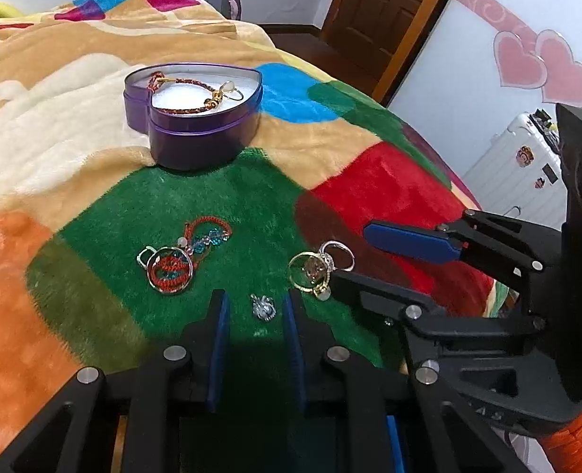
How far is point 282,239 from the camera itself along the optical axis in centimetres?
15.1

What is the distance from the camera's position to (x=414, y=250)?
154mm

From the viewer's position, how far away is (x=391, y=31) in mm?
1383

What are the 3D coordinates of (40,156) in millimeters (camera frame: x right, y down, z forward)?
(-165, -52, 135)

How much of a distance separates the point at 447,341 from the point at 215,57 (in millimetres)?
289

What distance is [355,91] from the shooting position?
0.304 meters

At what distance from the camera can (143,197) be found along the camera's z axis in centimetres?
14.1

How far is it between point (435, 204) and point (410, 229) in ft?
0.230

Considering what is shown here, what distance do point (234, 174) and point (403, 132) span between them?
203mm

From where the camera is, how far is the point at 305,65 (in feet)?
0.973

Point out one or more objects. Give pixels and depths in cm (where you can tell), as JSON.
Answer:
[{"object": "small silver earring", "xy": [263, 307], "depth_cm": 12.6}, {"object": "red braided bracelet", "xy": [182, 110]}, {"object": "red cord charm", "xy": [208, 235]}, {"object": "round red-and-blue woven pendant", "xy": [170, 272], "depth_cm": 12.3}, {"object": "silver ring", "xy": [336, 252]}, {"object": "purple heart-shaped tin", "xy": [201, 136], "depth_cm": 14.0}]

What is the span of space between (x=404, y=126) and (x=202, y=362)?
0.309 metres

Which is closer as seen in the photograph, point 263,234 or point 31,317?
point 31,317

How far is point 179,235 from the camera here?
0.442ft

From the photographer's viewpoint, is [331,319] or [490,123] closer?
[331,319]

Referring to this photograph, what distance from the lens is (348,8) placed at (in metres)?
1.497

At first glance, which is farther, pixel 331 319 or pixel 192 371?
pixel 331 319

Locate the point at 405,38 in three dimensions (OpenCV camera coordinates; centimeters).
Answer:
(46.3, -73.6, 85.6)
